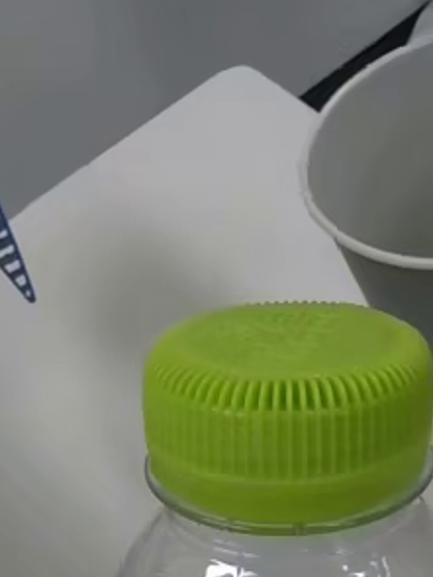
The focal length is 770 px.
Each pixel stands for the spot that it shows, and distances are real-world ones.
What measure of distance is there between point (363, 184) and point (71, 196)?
20.62 inches

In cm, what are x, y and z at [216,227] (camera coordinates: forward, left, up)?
(85.1, -0.1, 6.2)

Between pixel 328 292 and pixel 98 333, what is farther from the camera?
pixel 98 333

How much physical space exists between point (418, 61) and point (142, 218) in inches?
17.46

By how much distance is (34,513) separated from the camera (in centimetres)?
69.2

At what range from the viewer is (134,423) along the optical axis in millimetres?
719

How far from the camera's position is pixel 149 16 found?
190.5 centimetres

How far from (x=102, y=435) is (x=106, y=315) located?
151 mm

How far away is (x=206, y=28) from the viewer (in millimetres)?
1996

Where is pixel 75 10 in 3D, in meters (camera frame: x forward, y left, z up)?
(1.814, 0.297, 0.590)

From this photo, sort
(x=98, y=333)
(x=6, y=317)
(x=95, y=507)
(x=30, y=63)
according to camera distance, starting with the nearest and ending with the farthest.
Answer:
1. (x=95, y=507)
2. (x=98, y=333)
3. (x=6, y=317)
4. (x=30, y=63)

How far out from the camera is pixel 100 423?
0.73 m

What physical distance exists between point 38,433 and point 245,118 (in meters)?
0.45

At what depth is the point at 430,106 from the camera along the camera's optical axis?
1.820 ft

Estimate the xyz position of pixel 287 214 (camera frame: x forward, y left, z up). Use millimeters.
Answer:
(822, -74, 75)

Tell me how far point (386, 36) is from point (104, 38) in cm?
86.2

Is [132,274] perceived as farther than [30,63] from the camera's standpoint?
No

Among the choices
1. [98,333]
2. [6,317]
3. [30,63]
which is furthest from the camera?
[30,63]

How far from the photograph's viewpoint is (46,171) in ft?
6.43

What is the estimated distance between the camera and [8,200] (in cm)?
194.8

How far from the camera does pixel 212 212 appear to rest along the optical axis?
2.857 ft

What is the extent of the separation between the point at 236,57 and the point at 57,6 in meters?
0.48

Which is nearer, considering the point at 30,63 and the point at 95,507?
the point at 95,507
